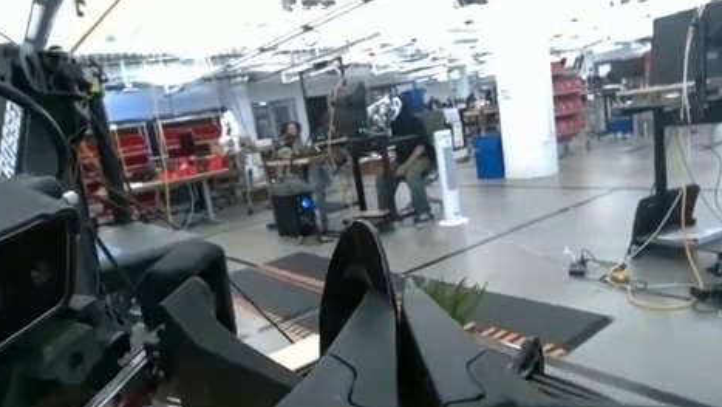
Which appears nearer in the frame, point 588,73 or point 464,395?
point 464,395

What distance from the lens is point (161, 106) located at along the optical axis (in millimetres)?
5732

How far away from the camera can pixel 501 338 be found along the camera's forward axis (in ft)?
9.654

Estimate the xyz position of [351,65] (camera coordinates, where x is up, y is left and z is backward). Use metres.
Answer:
(1.671, 0.128, -6.196)

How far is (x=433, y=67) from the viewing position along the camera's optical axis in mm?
6346

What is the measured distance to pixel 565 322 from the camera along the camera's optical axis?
9.906ft

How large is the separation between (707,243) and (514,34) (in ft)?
10.797

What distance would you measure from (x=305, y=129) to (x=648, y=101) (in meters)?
3.783

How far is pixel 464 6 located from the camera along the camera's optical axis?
6.115 metres

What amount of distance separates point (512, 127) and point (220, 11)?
11.887ft

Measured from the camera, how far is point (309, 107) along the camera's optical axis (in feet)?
19.802

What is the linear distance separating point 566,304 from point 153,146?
4.528 meters

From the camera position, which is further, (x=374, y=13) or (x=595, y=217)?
(x=374, y=13)

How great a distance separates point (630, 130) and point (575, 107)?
0.691 metres

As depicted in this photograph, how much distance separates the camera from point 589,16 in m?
5.773

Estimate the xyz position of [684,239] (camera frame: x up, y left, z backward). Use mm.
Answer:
(-256, -2267, -3612)

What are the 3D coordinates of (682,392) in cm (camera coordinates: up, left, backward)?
(-83.8, -142.0, -222.9)

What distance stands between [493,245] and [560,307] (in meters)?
1.400

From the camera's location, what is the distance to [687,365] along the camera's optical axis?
95.19 inches

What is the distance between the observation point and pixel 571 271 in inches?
147.42

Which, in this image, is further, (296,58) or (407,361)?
(296,58)

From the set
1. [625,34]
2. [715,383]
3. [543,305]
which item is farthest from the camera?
[625,34]

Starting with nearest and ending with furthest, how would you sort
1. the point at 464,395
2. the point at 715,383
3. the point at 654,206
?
the point at 464,395 → the point at 715,383 → the point at 654,206
